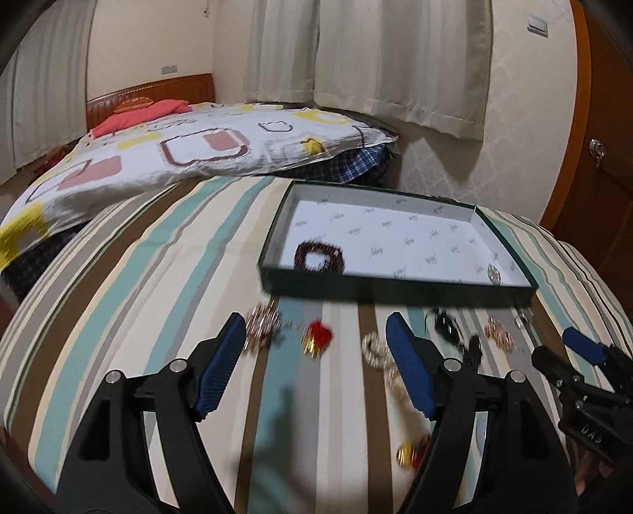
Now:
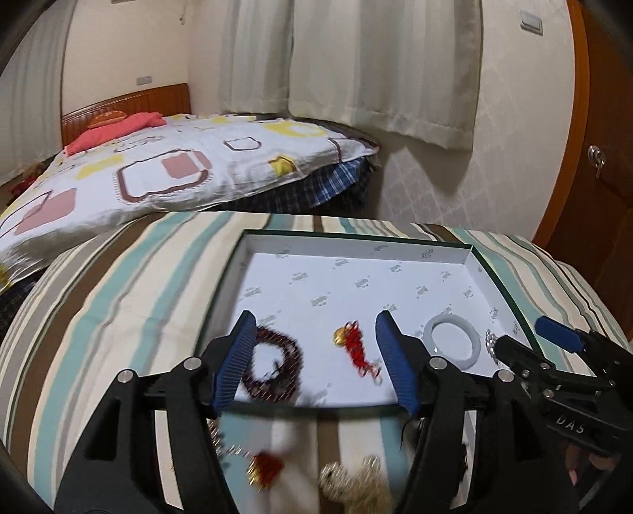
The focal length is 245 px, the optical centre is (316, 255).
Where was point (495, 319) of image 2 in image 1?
[496, 261]
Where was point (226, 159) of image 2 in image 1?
[262, 138]
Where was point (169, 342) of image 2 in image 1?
[231, 255]
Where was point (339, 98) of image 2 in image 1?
[362, 91]
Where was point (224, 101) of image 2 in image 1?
[251, 91]
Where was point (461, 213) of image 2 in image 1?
[472, 198]
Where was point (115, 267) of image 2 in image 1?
[172, 209]
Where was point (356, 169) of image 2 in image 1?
[377, 153]
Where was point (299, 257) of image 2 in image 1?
[336, 205]
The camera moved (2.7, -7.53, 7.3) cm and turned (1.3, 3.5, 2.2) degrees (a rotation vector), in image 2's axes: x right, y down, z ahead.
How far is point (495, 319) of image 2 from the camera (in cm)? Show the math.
Same point in image 1: (496, 261)
Lens distortion: too large to triangulate
Depth ≈ 24.2 cm
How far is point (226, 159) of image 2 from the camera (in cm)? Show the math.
Same point in image 1: (262, 138)
Lens distortion: too large to triangulate
Depth ≈ 62.0 cm
